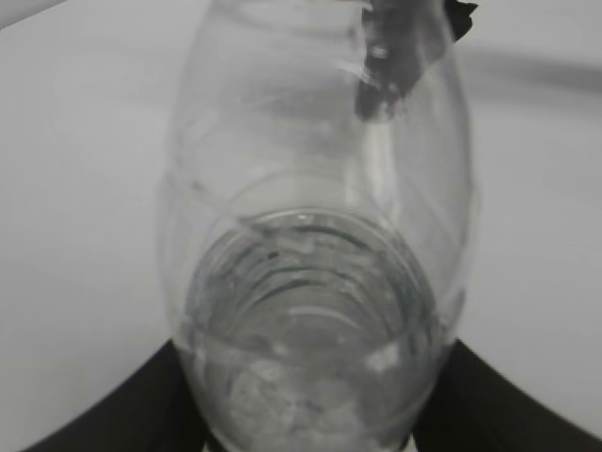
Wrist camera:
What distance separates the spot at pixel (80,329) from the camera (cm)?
19.3 cm

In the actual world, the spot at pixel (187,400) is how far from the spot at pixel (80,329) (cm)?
13.5 cm

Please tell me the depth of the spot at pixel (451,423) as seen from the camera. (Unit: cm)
7.2 cm

